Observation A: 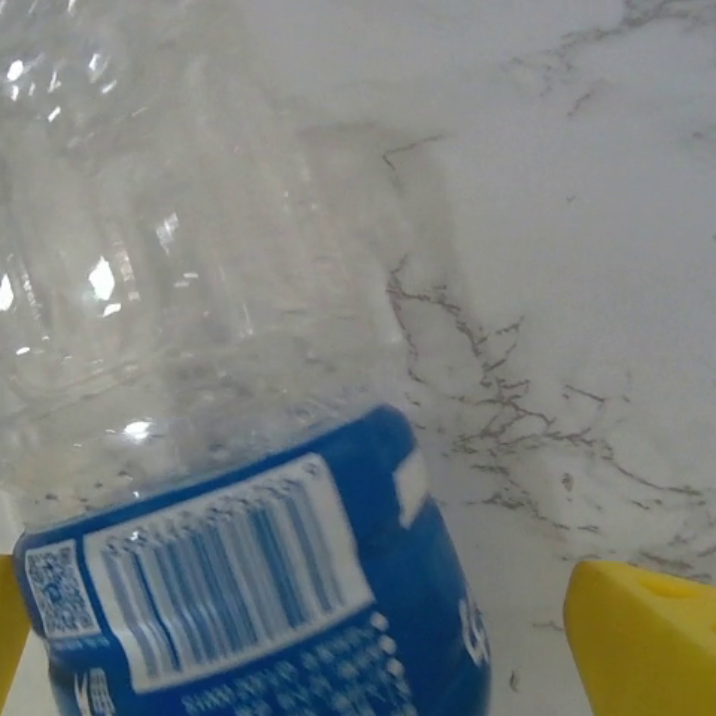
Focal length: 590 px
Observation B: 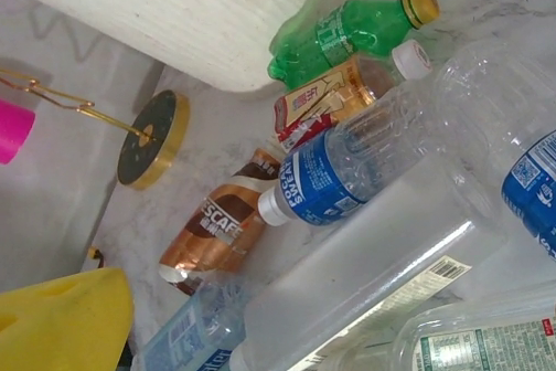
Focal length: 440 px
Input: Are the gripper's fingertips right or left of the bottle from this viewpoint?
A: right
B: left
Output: B
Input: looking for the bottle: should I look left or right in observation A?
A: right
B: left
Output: B
